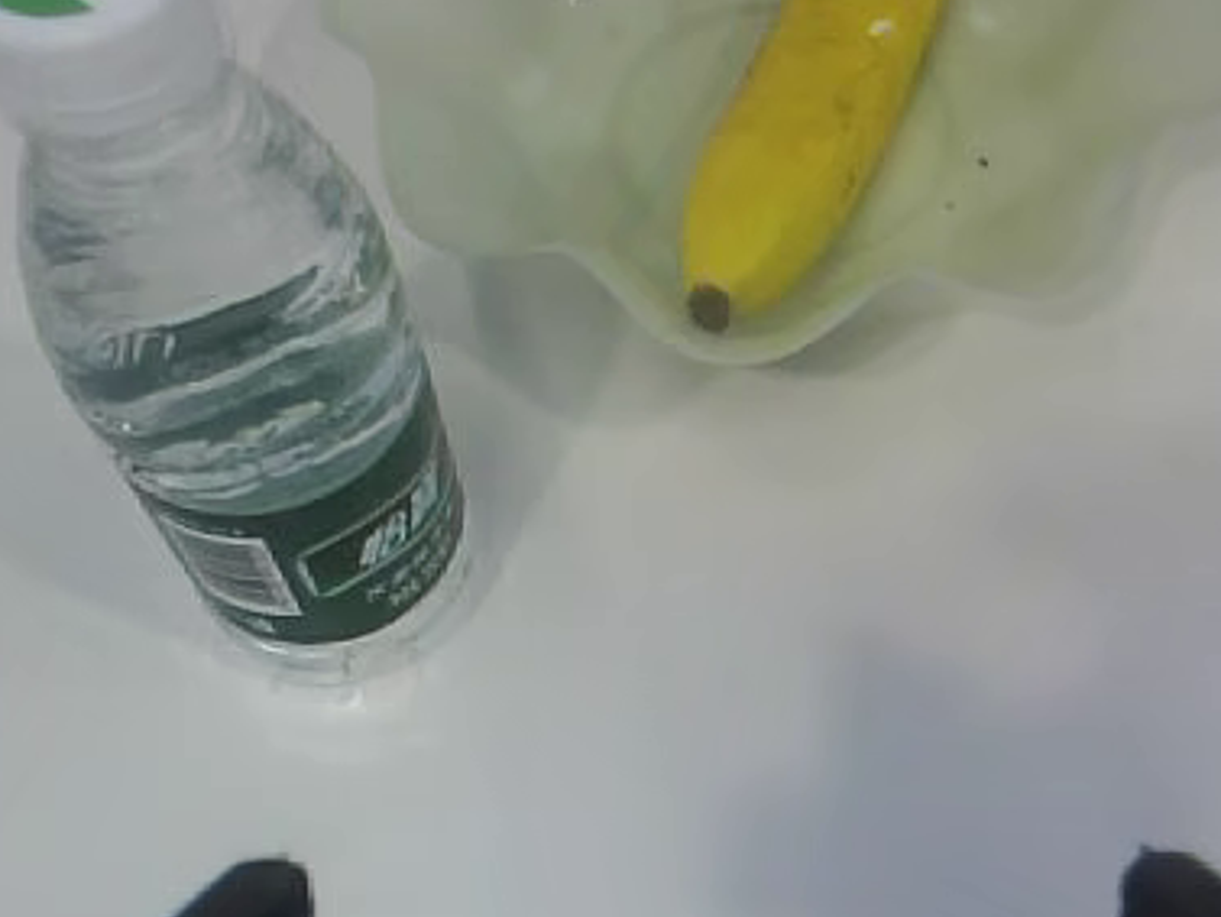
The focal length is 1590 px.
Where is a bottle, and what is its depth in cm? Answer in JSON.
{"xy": [241, 345], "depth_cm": 24.9}
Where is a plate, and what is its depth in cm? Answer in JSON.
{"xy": [1099, 56], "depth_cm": 40.4}
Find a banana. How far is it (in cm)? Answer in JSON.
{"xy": [824, 69], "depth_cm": 38.7}
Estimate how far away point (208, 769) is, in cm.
34.1
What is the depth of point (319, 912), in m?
0.33
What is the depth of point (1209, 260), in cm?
40.3
